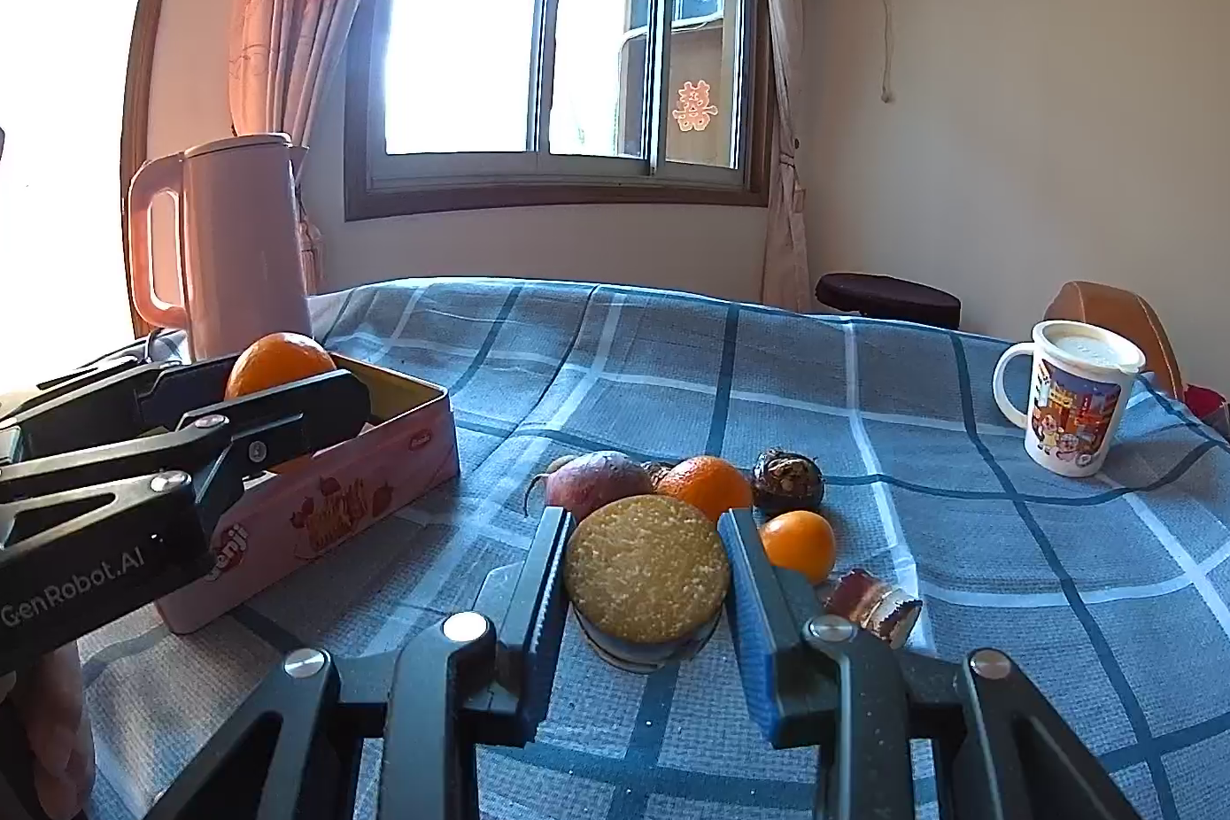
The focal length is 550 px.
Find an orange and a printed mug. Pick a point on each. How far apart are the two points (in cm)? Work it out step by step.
Orange: pixel (707, 482), depth ≈ 23.8 cm
Printed mug: pixel (1086, 369), depth ≈ 28.1 cm
Offset across the image ≈ 28.0 cm
Depth offset = 28.1 - 23.8 = 4.3 cm
Distance = √(offset across the image² + depth offset²) = √(28.0² + 4.3²) = 28.3 cm
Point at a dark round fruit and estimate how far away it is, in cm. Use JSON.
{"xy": [785, 482], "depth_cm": 27.5}
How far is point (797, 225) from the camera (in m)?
2.36
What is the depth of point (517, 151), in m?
1.45
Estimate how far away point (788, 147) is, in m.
2.26
